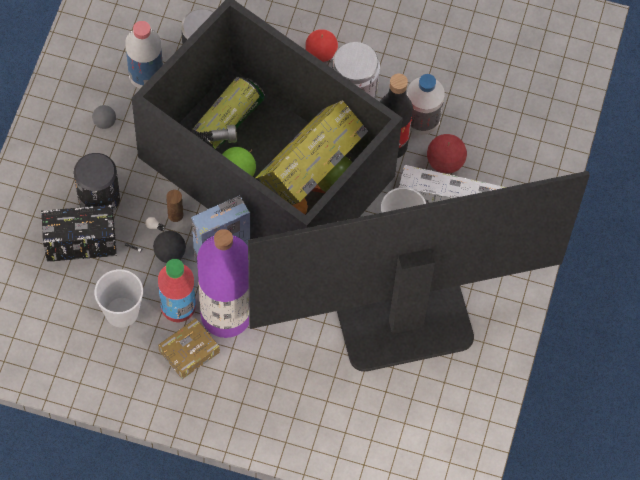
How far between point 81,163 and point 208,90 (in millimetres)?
311

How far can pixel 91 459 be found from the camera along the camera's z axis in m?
4.416

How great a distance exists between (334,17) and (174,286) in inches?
26.69

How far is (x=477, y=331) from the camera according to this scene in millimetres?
3655

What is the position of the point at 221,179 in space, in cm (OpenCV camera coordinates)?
(-16.7, -10.3, 358.9)

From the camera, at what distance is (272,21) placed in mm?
3908

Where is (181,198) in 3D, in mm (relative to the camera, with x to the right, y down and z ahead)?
(-240, -72, 3666)

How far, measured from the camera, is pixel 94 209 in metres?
3.647

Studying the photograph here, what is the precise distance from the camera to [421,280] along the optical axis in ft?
11.330

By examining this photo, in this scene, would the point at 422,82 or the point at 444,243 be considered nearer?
the point at 444,243

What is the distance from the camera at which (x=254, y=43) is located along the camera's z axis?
12.188 feet

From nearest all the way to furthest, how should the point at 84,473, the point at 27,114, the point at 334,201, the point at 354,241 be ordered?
the point at 354,241 → the point at 334,201 → the point at 27,114 → the point at 84,473

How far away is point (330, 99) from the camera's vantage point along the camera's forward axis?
3.680 m

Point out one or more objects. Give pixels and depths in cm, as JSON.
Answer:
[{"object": "cylinder", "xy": [174, 205], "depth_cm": 366.8}, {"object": "bolt", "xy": [219, 134], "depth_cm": 366.9}]

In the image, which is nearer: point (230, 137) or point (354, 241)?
point (354, 241)

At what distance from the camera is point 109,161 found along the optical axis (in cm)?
365.2

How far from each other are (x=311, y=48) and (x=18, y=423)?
1.137 metres

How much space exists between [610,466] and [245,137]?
46.54 inches
